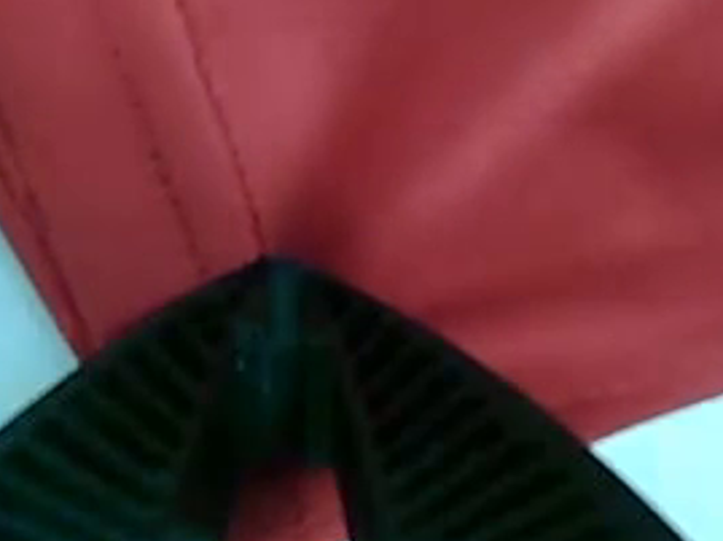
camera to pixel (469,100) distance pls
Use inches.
4.8 inches

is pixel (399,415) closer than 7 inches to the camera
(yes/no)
yes

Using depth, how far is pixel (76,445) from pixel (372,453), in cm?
2.4 centimetres

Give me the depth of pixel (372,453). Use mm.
102 millimetres

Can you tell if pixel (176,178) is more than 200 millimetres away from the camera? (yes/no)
no

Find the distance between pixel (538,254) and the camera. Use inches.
5.2 inches

